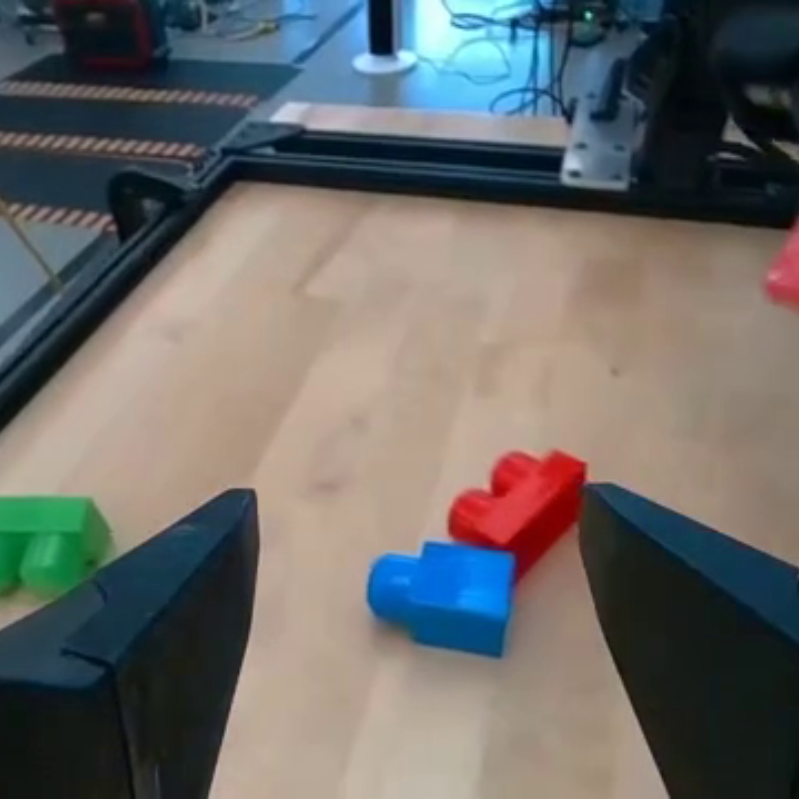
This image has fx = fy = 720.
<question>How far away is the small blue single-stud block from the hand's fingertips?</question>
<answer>19 cm.</answer>
